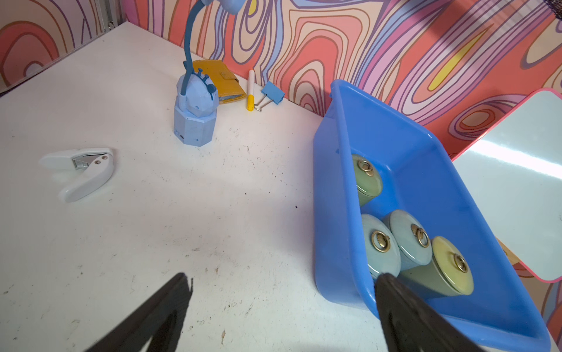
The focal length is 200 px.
Operator: Tell me whether the blue basket at [496, 316] or the white hole punch at [92, 160] is closer to the end effector's fingertips. Answer in a sentence.
Robot: For the blue basket at [496, 316] versus the white hole punch at [92, 160], the item nearer the tool tip is the white hole punch.
